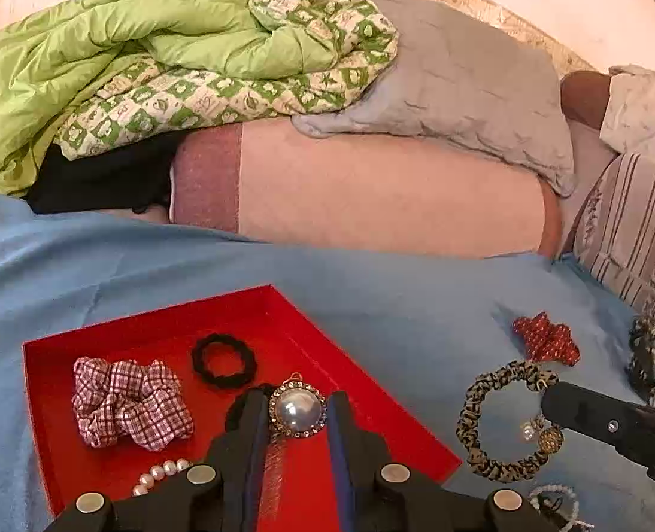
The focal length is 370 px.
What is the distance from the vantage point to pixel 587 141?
71.8 centimetres

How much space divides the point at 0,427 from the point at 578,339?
676 mm

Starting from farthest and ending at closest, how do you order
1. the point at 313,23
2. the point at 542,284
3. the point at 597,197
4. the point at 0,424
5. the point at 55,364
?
the point at 597,197, the point at 542,284, the point at 313,23, the point at 55,364, the point at 0,424

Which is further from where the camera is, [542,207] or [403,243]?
[542,207]

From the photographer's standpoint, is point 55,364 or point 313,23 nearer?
point 55,364

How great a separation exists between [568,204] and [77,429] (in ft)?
3.196

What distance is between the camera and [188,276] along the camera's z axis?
15.63 inches

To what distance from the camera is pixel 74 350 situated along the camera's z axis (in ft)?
0.769

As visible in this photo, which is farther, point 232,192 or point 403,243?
point 403,243

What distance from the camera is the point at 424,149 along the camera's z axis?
609 mm

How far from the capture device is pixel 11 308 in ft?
0.849

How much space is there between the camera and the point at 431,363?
1.151 ft

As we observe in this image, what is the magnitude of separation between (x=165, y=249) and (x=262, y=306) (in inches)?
7.10

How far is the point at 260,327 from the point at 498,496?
0.973ft

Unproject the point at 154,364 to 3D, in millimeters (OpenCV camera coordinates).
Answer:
(-121, 67, 231)

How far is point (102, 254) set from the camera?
387 mm

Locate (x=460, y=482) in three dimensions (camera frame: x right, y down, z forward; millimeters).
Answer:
(105, 159, 230)

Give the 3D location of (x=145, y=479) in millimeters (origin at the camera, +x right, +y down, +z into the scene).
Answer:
(-109, 127, 174)

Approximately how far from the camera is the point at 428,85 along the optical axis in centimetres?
56.5

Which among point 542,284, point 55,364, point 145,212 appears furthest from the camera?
point 542,284

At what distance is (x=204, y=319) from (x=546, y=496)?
33.9 centimetres

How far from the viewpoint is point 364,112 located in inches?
21.34

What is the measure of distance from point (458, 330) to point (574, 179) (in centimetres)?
62.0
